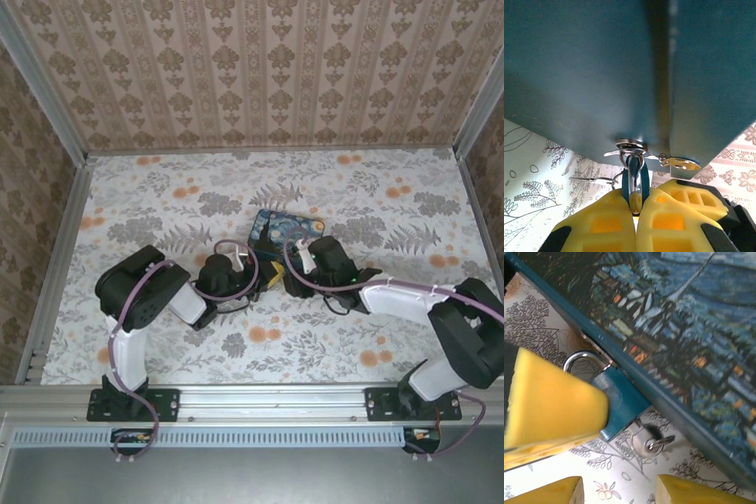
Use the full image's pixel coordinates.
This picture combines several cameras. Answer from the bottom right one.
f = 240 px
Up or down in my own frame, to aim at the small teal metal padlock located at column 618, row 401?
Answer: Up.
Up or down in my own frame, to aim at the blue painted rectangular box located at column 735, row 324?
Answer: Up.
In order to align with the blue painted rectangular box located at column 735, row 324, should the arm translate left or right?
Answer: Right.
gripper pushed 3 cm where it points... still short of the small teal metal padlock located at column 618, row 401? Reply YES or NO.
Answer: NO.
